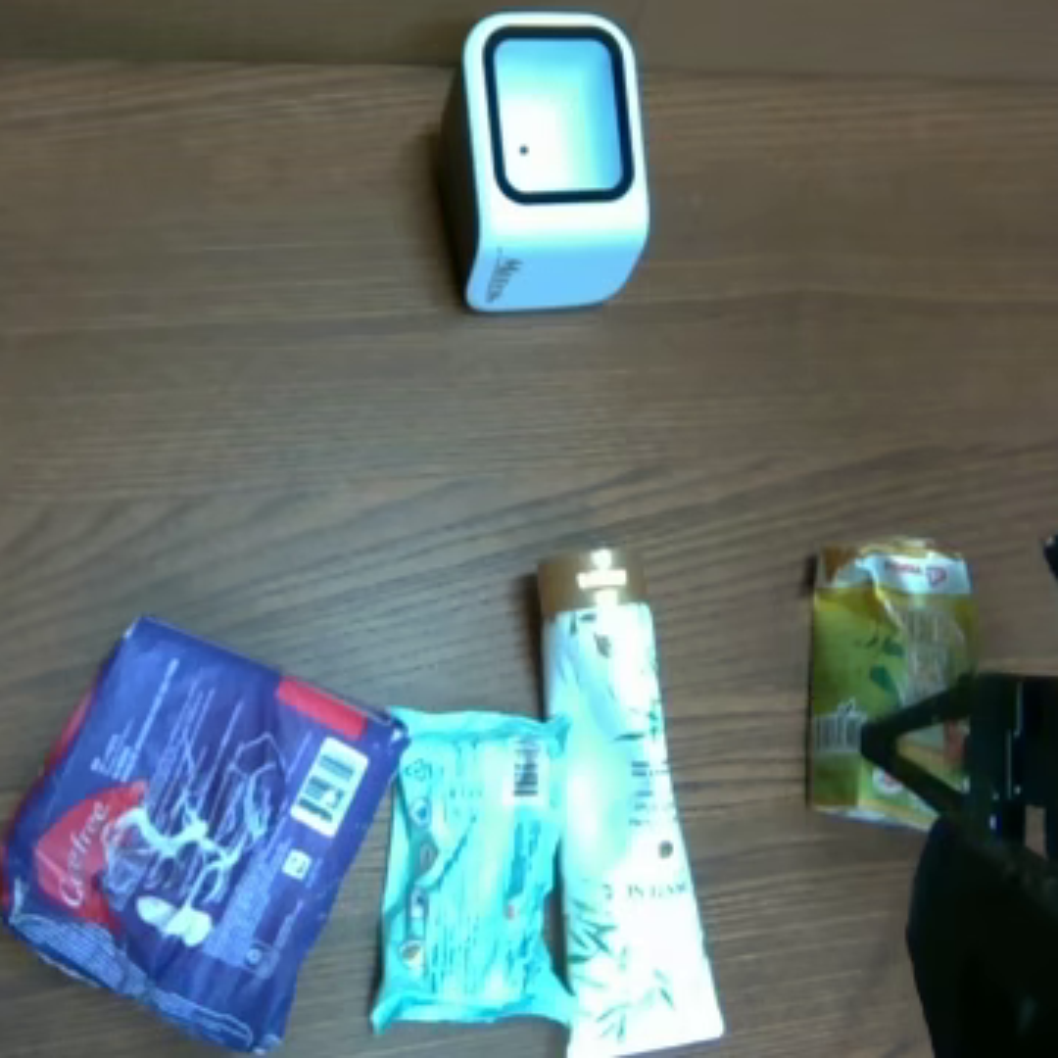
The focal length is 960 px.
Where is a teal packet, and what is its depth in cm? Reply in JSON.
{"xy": [480, 794], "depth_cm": 40.2}
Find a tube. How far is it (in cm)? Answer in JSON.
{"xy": [642, 983], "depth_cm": 39.1}
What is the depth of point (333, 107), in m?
0.53
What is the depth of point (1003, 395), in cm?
55.3
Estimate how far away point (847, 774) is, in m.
0.44
